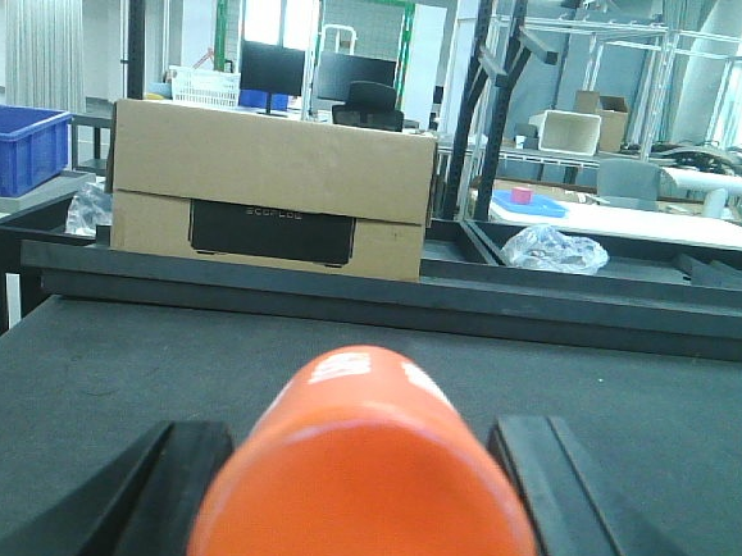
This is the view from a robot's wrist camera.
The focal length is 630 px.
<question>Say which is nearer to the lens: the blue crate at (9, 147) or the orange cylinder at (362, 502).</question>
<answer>The orange cylinder</answer>
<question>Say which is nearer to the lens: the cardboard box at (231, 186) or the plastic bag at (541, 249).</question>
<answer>The cardboard box</answer>
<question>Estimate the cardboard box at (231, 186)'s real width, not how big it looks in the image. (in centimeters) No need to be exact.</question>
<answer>21 cm</answer>
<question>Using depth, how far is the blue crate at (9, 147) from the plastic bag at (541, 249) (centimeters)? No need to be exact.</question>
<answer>127 cm</answer>
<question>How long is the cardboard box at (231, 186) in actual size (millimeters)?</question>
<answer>449 mm</answer>
